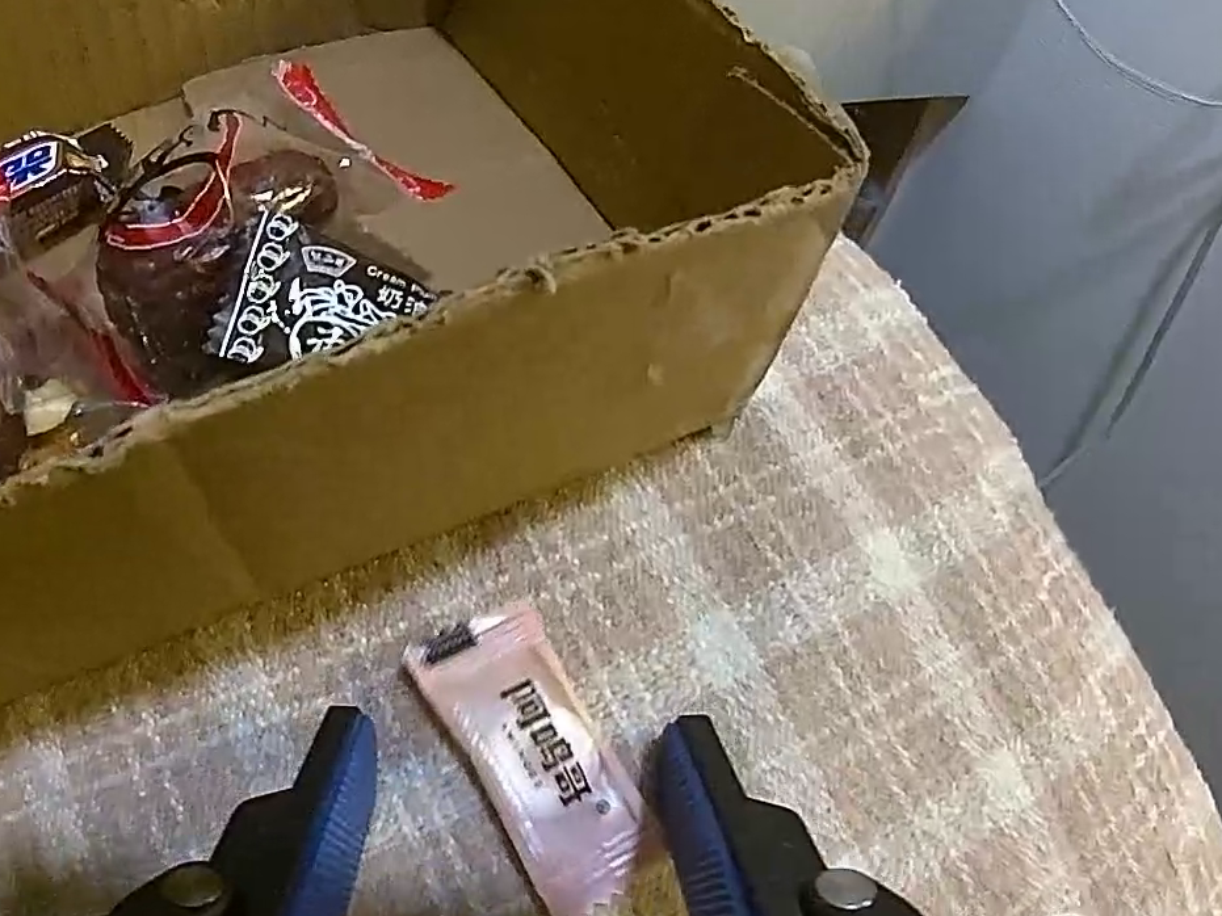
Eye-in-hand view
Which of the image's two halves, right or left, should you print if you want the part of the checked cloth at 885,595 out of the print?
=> left
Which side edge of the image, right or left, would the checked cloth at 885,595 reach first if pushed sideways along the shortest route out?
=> right
